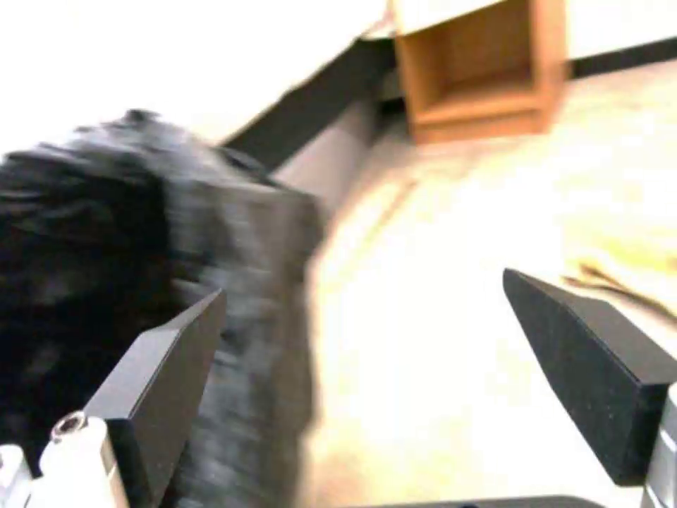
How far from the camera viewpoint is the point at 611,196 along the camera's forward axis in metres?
0.662

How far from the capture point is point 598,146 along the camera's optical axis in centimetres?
79.8

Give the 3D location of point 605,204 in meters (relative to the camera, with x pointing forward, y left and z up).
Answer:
(0.650, -0.502, 0.064)

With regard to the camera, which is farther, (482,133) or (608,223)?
(482,133)

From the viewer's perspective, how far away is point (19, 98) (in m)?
0.467

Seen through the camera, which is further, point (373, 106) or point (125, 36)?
point (373, 106)

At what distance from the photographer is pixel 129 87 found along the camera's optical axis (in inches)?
21.88

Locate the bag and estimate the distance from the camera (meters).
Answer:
(78, 233), 0.245 meters

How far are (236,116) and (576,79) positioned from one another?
106.8 cm

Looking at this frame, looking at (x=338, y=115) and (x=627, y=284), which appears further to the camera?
(x=338, y=115)

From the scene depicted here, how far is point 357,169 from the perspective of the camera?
3.905 feet

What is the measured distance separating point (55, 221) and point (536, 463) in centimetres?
48.8

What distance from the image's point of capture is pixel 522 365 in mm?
483

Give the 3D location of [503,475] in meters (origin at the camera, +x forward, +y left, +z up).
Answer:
(0.396, -0.189, -0.194)

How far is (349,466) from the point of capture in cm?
47.0

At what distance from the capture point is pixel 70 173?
0.738ft

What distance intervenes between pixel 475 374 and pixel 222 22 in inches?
25.94

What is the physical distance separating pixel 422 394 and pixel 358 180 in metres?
0.735
